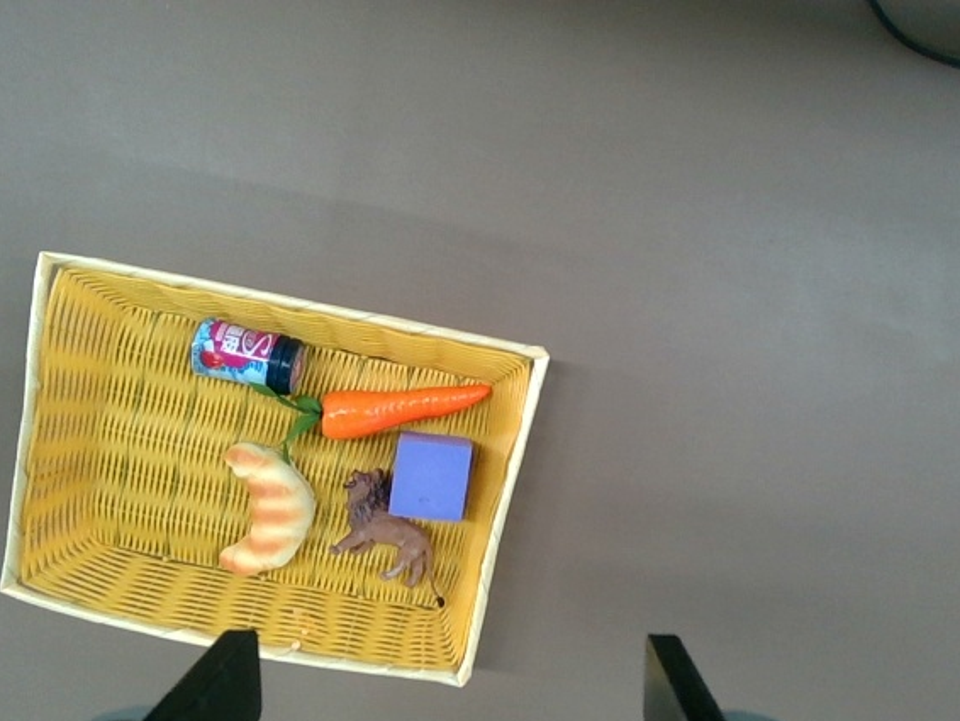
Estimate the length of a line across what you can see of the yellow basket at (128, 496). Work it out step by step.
Physical size: about 38.1 cm
Edge pixels: (23, 426), (502, 522)
Size in pixels = sqrt((502 - 23)^2 + (522 - 426)^2) = 489 px
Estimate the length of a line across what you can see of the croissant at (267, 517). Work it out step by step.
Physical size: about 10.0 cm
Edge pixels: (265, 568), (271, 450)
Size in pixels = sqrt((271 - 265)^2 + (568 - 450)^2) = 118 px
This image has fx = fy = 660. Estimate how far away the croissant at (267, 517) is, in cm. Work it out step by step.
Distance = focal length * physical size / size in pixels = 660 * 10.0 / 118 = 55.9 cm
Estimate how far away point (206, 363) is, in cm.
51.7
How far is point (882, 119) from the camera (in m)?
0.56
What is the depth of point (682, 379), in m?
0.58
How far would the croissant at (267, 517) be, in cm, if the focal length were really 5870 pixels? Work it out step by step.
Distance = focal length * physical size / size in pixels = 5870 * 10.0 / 118 = 497.5 cm
